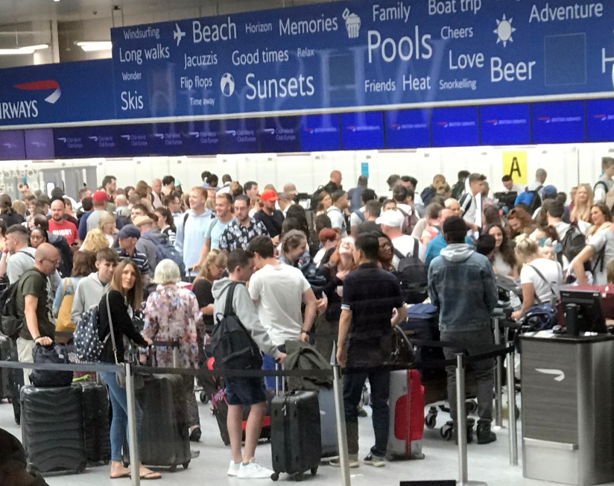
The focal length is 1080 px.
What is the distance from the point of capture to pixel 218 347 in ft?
24.7

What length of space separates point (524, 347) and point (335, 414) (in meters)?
1.35

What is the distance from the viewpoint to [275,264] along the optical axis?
26.9 feet

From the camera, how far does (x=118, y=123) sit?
62.5ft

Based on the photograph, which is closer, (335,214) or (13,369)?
(13,369)

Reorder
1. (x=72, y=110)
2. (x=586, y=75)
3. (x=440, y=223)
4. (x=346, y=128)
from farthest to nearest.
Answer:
(x=72, y=110)
(x=346, y=128)
(x=586, y=75)
(x=440, y=223)

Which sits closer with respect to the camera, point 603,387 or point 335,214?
point 603,387

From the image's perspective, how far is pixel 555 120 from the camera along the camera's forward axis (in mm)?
13996

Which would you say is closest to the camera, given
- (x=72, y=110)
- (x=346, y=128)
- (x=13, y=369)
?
(x=13, y=369)

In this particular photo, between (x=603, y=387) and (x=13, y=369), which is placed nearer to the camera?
(x=603, y=387)

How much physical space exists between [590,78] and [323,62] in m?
4.30

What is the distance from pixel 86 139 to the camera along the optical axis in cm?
1981

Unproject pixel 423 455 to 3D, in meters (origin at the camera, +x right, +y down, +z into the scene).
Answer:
(0.86, 1.57, 8.02)

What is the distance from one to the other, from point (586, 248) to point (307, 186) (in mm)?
7715

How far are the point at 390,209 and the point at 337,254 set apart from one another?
8.18ft

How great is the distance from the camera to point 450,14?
1484cm

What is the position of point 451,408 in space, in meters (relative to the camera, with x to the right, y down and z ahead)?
(1.05, 1.20, 7.89)

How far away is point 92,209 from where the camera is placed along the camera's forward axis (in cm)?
1530

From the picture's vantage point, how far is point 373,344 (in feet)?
26.1

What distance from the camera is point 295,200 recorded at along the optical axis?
611 inches

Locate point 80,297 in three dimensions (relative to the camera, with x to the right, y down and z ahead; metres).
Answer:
(-1.74, 0.42, 8.30)

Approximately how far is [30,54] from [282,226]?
11.3 meters

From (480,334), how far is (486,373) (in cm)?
30
